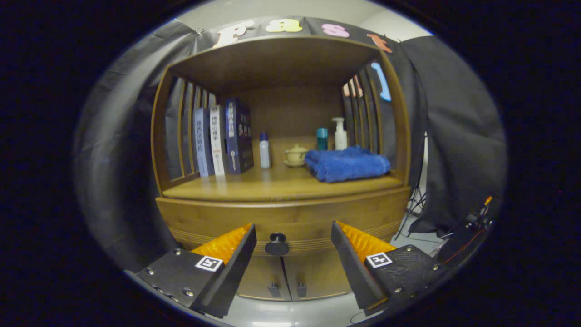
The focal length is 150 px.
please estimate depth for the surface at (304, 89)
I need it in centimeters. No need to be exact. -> 54
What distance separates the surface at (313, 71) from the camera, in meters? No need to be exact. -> 0.39
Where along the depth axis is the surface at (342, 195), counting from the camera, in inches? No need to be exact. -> 10
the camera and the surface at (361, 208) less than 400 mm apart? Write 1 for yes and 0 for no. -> 1
